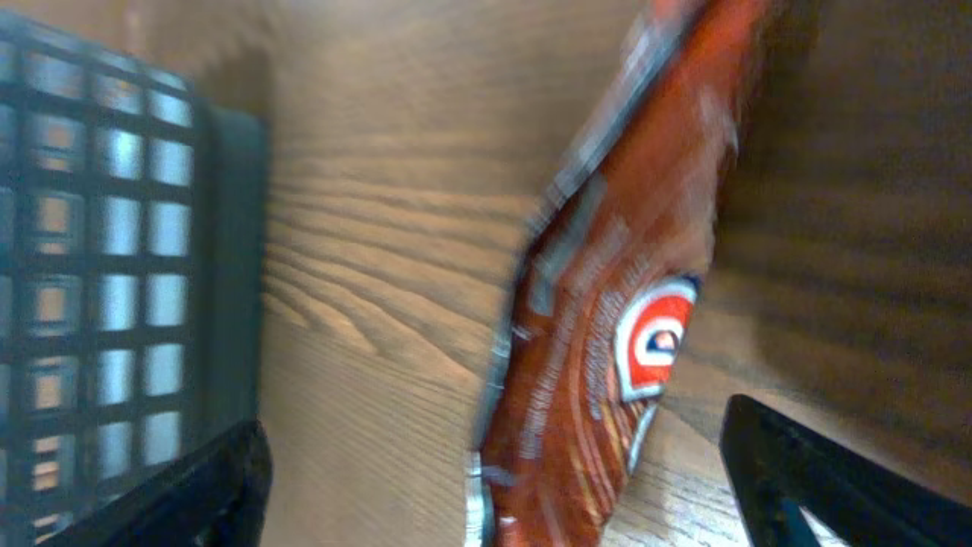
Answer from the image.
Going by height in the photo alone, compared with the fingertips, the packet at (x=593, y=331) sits higher.
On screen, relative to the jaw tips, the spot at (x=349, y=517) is lower.
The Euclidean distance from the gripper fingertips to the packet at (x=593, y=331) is 3.9 cm.
